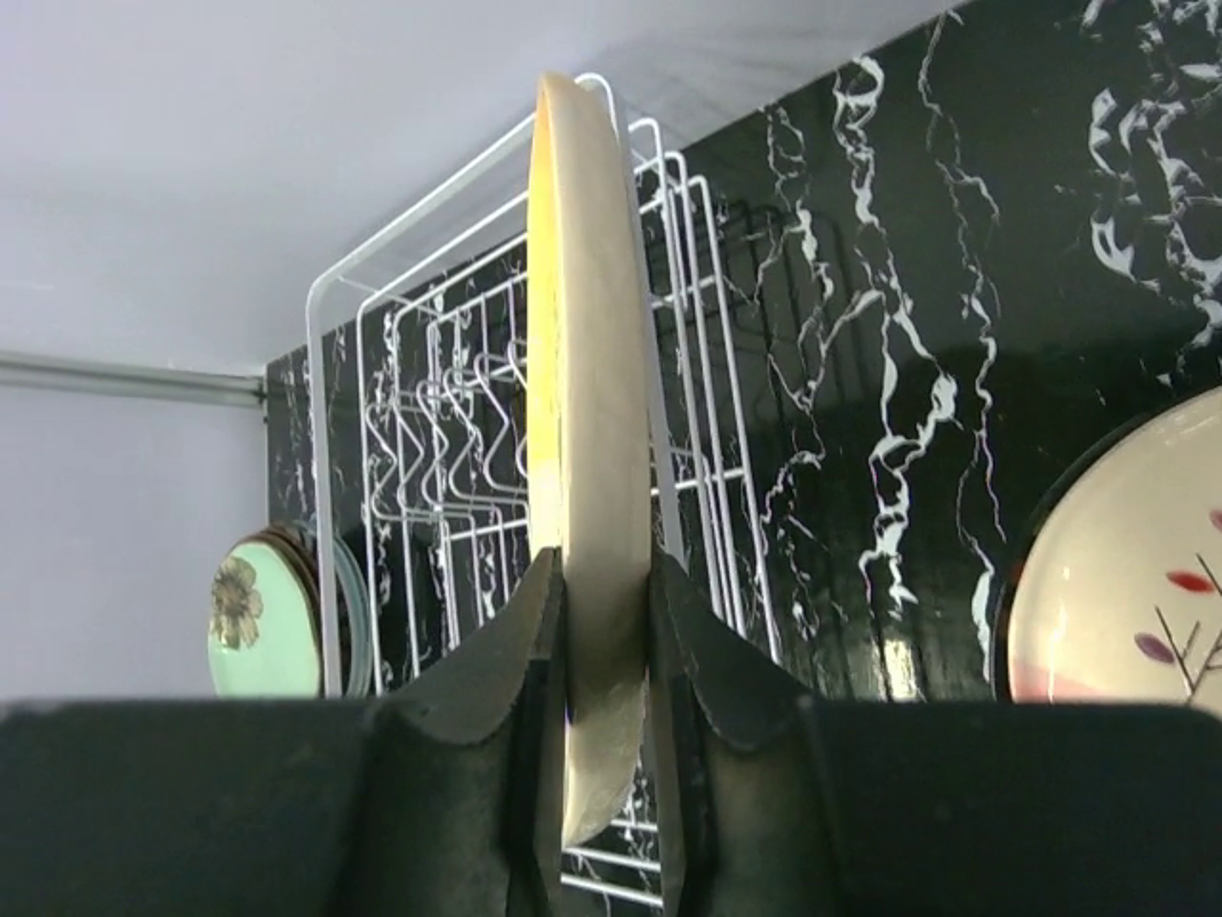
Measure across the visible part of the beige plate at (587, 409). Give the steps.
True span ≈ 14.5 cm
Edge pixels: (578, 86), (597, 830)
Apparent span = √((597 − 578)² + (830 − 86)²) = 744 px
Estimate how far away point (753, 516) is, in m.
0.41
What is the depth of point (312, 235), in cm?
54.2
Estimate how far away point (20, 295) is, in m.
0.61
